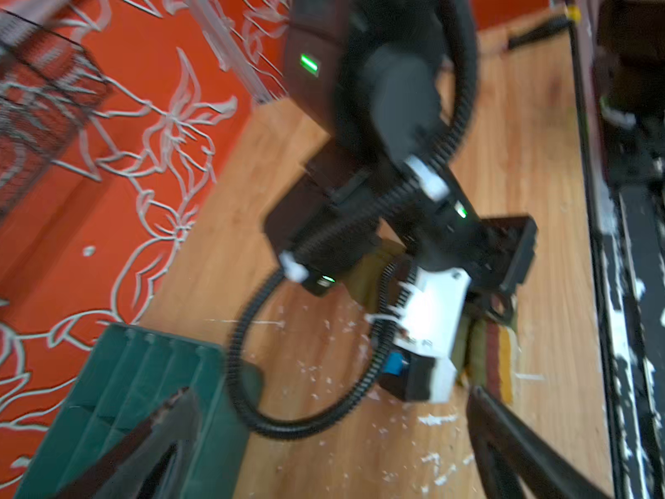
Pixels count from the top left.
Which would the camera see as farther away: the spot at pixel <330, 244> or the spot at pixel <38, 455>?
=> the spot at pixel <38, 455>
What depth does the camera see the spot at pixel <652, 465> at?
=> 0.208 metres
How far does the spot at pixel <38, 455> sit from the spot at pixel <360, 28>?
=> 0.611 metres
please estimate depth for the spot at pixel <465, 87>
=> 0.128 metres
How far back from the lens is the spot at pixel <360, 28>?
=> 0.107 metres
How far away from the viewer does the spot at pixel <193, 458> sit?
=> 0.277 metres
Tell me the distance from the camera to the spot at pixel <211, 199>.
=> 0.672 metres
